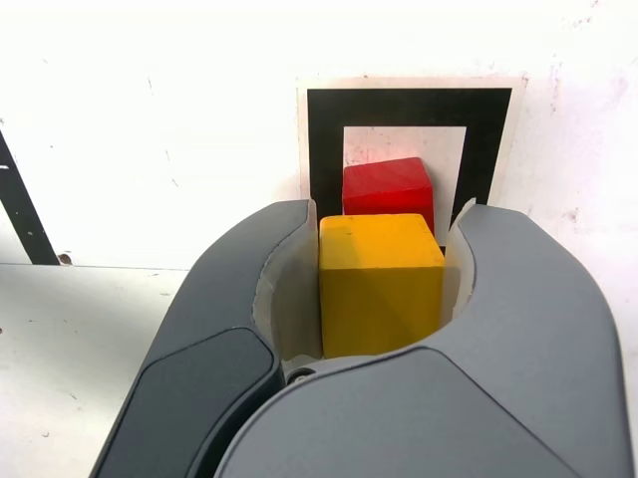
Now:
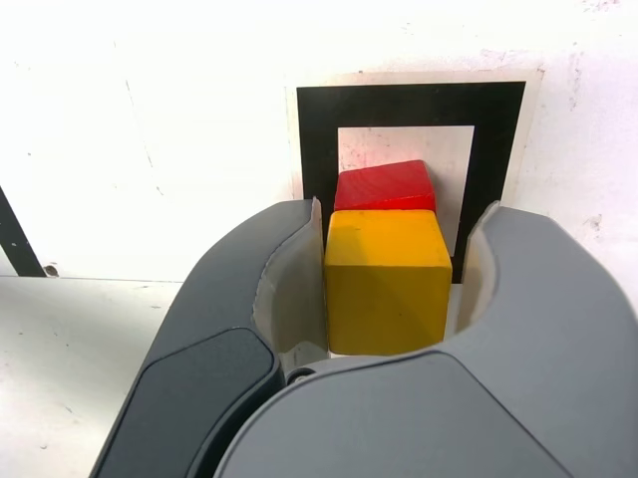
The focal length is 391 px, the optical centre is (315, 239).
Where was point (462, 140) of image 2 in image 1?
[455, 140]
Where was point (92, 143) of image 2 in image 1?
[112, 137]
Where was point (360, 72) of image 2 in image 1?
[365, 76]
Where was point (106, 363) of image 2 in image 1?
[113, 350]
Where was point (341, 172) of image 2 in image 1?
[345, 167]
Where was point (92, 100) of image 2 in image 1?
[115, 96]
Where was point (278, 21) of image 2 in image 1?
[293, 29]
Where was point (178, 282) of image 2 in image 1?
[186, 271]
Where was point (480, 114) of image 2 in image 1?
[472, 116]
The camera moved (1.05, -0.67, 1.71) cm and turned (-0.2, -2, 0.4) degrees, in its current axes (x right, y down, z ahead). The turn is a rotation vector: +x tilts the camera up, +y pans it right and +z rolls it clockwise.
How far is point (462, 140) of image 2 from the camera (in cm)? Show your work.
Match in image 1: (455, 140)
Lens distortion: small
Corrected for the turn = (455, 140) rotated by (0.2, 2, -0.4) degrees = (470, 136)
Disparity in x = 470 - 462 = 8 px, too small to triangulate
Depth ≈ 17.8 cm
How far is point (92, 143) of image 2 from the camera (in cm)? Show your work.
Match in image 1: (112, 137)
Lens distortion: small
Corrected for the turn = (112, 137) rotated by (0.2, 2, -0.4) degrees = (128, 139)
Disparity in x = 128 - 92 = 36 px
Pixels from centre = 128 - 315 = -187 px
Depth = (focal length · move right - pixels from centre · move ahead) / disparity = (391 · 1.05 - (-187) · 1.71) / 36 = (410.55 - (-319.77)) / 36 = 730.32 / 36 = 20.3 cm
